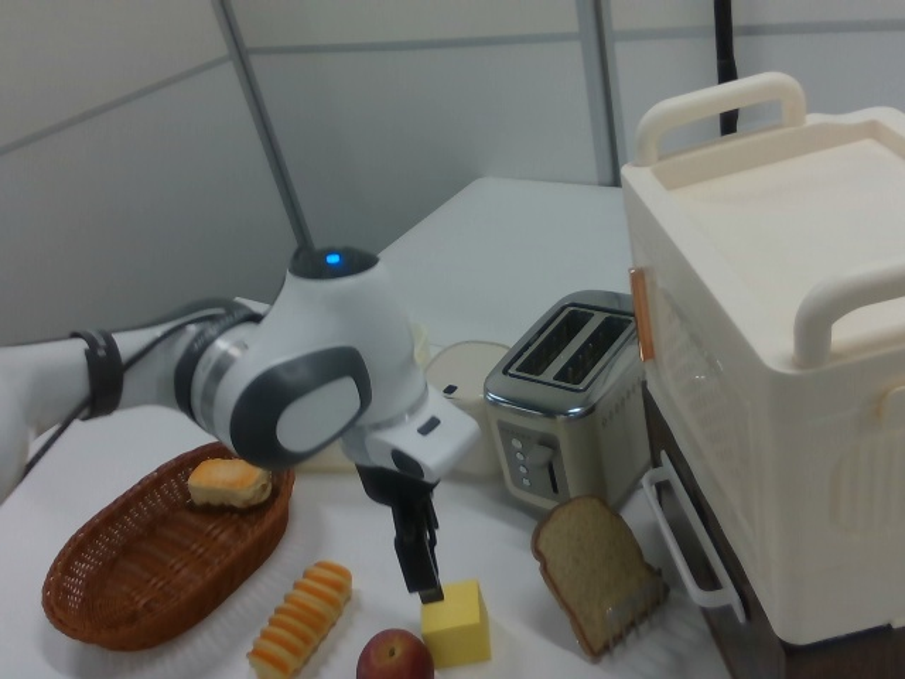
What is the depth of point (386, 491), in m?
0.742
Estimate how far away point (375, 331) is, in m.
0.651
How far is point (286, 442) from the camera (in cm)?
61.7
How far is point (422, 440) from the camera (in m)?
0.686
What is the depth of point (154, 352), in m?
0.668
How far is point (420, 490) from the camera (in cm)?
74.8
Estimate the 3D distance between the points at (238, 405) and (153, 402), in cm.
12.0
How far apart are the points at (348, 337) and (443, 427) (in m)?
0.116
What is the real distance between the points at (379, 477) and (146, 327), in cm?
22.7
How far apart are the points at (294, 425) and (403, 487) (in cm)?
15.8
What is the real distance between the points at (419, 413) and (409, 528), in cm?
11.4
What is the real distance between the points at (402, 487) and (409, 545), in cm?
5.0
